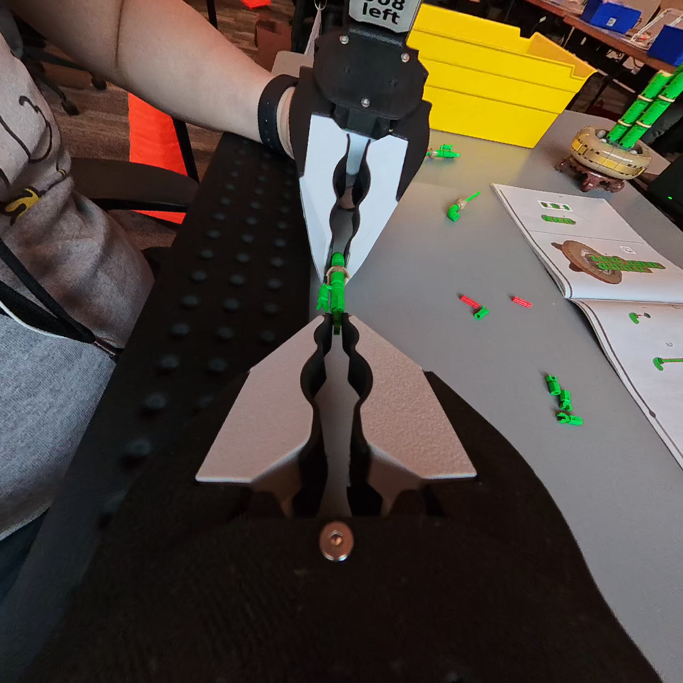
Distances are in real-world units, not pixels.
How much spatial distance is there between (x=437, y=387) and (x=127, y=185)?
0.49m

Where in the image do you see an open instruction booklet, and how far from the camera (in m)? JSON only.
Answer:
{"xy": [591, 236], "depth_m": 0.338}

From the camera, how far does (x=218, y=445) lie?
71 millimetres

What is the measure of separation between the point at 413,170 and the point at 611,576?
25.2 cm

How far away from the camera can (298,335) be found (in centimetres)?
11.4

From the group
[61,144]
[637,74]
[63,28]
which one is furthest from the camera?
[637,74]

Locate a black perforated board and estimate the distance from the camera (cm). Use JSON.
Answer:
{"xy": [221, 296], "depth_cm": 17.9}

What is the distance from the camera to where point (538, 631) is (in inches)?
1.60

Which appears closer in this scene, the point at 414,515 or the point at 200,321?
the point at 414,515

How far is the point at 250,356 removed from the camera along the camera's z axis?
0.16m

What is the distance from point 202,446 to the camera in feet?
0.23

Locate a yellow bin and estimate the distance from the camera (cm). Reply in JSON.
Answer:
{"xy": [491, 85], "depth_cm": 39.7}

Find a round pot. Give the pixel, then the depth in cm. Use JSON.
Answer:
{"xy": [610, 155], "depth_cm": 37.0}

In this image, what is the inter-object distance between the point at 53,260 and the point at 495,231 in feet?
1.26

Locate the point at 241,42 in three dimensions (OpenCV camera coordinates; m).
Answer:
(-0.979, -2.938, 2.813)

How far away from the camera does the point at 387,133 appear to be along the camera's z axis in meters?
0.19

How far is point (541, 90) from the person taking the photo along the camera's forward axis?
40.0 cm

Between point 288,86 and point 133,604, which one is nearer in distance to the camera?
point 133,604

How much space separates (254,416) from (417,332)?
162 mm

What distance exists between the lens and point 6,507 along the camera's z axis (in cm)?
16.5

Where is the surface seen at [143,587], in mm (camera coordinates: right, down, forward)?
(-31, 38, 45)
